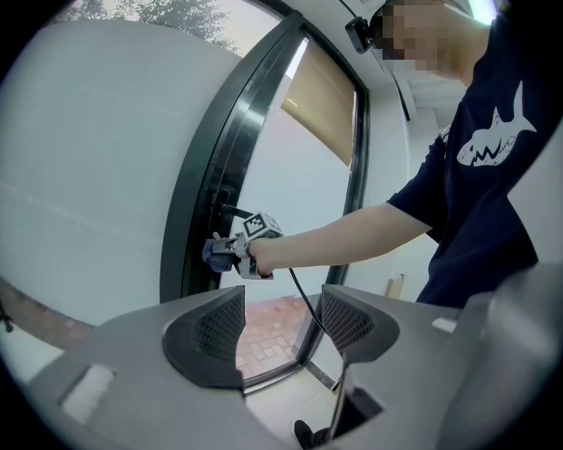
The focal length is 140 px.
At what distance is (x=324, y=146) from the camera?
2.143ft

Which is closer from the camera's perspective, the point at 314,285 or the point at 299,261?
the point at 299,261

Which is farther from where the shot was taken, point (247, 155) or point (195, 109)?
point (247, 155)

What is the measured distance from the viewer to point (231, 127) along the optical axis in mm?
350

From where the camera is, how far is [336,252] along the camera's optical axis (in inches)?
10.05

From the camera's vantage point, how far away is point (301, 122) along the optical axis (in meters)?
0.54

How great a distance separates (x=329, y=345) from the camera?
32.15 inches

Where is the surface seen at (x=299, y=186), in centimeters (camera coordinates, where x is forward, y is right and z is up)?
(59.6, 8.1, 17.5)

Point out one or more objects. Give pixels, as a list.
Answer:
- handle (232, 211)

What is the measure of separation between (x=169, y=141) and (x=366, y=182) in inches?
41.51

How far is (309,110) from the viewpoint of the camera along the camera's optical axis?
0.56m

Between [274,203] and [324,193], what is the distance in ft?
1.02

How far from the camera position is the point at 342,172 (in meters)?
0.77

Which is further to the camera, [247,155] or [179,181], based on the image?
[247,155]

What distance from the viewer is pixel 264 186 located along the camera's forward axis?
1.640 ft

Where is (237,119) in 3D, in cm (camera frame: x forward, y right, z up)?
(35.8, -13.7, 33.3)

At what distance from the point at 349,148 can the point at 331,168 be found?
254mm

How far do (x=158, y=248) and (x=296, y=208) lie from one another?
52.1 centimetres
